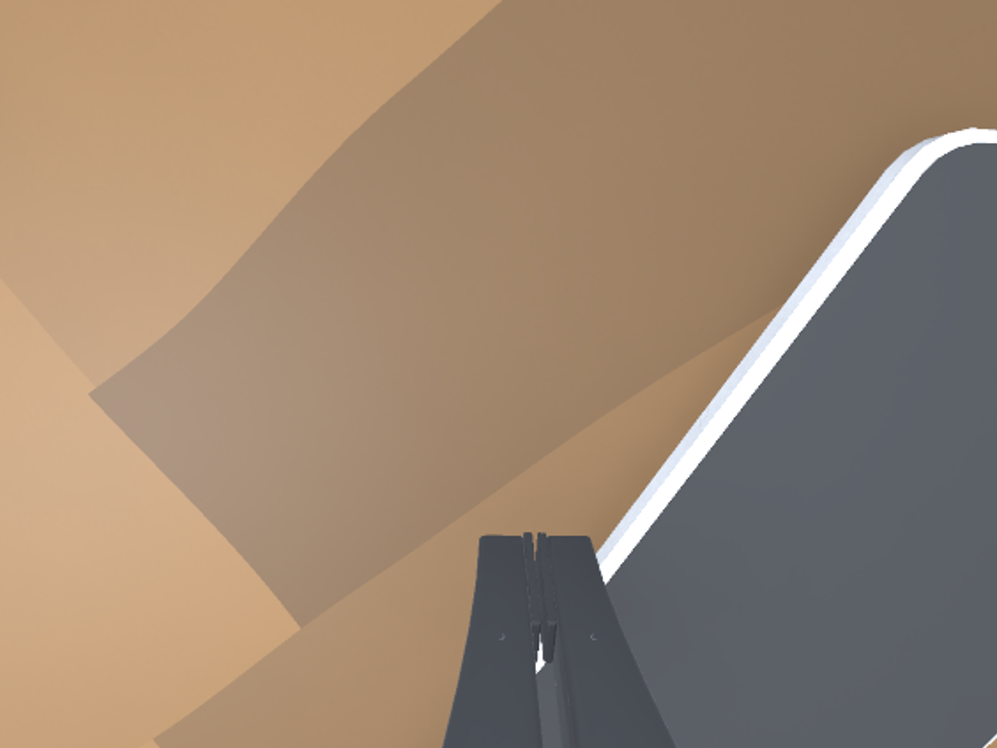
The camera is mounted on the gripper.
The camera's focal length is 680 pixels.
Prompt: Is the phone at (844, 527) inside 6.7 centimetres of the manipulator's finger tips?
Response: yes

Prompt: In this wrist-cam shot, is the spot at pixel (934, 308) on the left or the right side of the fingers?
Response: The lateral correction needed for the spot at pixel (934, 308) is to the right.

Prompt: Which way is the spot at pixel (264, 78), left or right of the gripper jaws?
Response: The spot at pixel (264, 78) lies to the gripper's left.

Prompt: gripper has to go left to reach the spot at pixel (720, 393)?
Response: no

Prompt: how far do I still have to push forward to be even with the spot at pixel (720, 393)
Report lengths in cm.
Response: Ignoring sideways offset, the spot at pixel (720, 393) is ahead of the fingertips along the tool axis by 1.6 centimetres.

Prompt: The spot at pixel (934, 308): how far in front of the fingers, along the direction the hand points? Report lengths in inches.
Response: In the gripper's forward direction, the gap from the tips to the spot at pixel (934, 308) measures 0.6 inches.

